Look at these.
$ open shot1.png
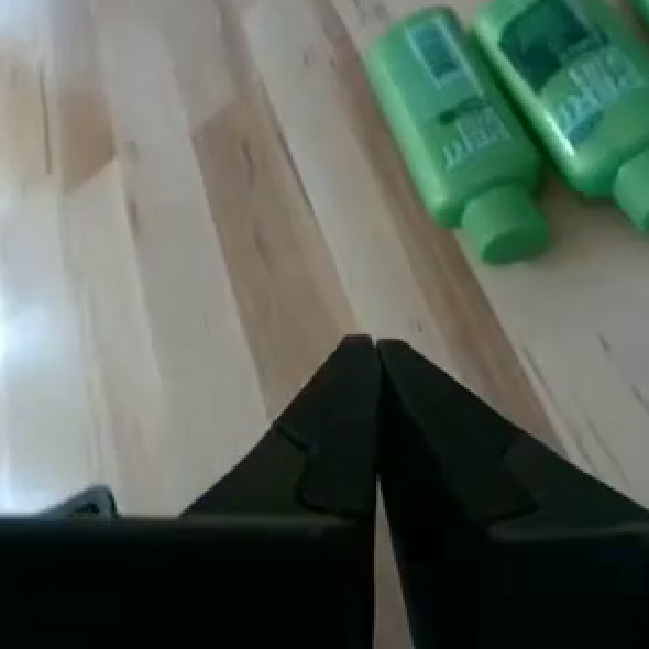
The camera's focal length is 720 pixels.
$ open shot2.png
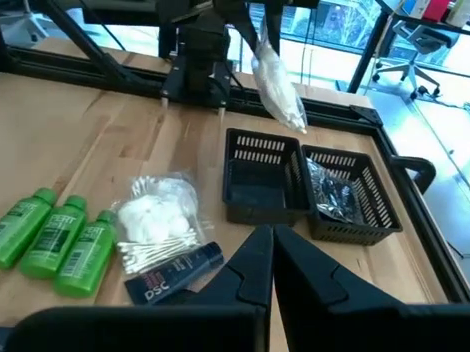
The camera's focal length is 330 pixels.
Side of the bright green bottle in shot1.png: right.
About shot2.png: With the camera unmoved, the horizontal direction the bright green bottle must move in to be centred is right.
